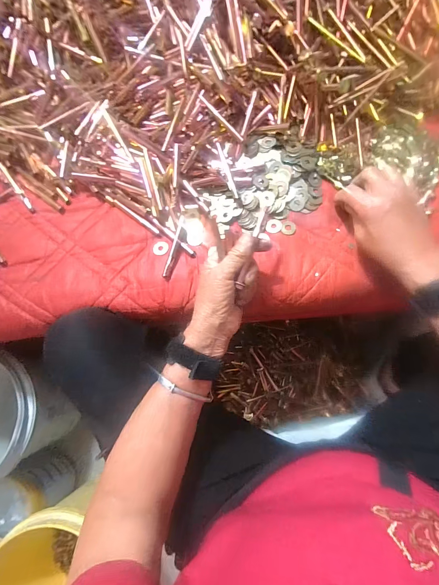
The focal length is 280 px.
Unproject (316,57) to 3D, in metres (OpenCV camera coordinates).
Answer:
(0.129, -0.311, 0.374)

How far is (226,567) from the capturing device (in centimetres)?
22.9

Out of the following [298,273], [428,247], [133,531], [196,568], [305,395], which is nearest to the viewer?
[196,568]

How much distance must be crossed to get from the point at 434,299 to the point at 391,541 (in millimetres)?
218

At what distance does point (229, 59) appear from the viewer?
414 millimetres

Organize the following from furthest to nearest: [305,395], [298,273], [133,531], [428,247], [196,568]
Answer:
1. [305,395]
2. [298,273]
3. [428,247]
4. [133,531]
5. [196,568]

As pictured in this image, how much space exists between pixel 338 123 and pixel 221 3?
9.38 inches

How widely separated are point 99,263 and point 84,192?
0.400 feet

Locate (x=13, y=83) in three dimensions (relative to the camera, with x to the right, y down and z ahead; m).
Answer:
(-0.338, -0.342, 0.463)

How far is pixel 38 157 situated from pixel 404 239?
0.525 m

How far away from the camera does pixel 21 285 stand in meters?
0.410

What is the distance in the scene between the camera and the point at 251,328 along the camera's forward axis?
0.674 meters

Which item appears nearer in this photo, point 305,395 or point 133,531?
point 133,531

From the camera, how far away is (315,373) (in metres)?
0.645

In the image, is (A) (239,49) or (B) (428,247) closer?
(B) (428,247)

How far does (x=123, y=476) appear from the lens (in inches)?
11.10

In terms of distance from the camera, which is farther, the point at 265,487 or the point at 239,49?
the point at 239,49

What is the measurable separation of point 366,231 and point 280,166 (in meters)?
0.157

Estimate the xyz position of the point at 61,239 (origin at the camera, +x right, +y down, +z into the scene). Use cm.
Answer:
(-24.0, -8.1, 42.7)

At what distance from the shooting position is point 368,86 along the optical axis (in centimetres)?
38.9

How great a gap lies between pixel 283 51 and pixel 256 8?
0.067m

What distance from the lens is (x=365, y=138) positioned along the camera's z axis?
0.408 metres

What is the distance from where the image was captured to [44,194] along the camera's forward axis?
43.7 cm
